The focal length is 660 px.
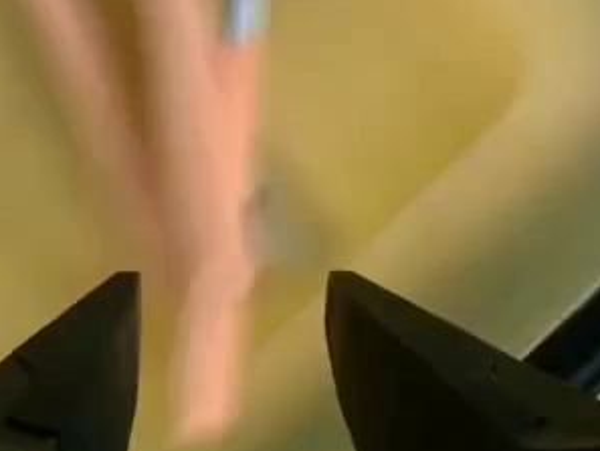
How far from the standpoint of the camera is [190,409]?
0.194m

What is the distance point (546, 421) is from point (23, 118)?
15.2 centimetres

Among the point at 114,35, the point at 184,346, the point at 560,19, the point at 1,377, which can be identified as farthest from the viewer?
the point at 560,19

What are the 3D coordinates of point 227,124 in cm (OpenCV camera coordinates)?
(-2.0, -2.8, 18.0)

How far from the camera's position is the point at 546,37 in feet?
0.742

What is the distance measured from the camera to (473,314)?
0.811 ft

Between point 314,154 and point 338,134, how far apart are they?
1.1 centimetres

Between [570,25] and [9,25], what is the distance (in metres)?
0.176

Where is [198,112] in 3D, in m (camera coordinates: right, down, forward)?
(-0.027, -0.030, 0.174)

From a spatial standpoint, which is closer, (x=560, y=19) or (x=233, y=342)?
(x=233, y=342)

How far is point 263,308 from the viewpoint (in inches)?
8.64

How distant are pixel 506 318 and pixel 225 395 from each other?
0.362ft

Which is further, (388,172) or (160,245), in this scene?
(388,172)

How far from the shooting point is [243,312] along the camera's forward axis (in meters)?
0.194

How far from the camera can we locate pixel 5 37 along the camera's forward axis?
0.162m

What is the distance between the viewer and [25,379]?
0.065 m

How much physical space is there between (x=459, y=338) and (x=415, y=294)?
0.507ft

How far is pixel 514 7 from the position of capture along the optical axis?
0.715 ft

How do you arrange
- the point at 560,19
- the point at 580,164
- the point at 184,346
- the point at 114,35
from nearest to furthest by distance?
the point at 114,35
the point at 184,346
the point at 560,19
the point at 580,164

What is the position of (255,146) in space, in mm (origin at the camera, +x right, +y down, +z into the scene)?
(-14, -24, 199)

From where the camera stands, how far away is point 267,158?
203mm

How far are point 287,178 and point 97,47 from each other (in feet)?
0.239

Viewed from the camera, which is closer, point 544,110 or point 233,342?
point 233,342
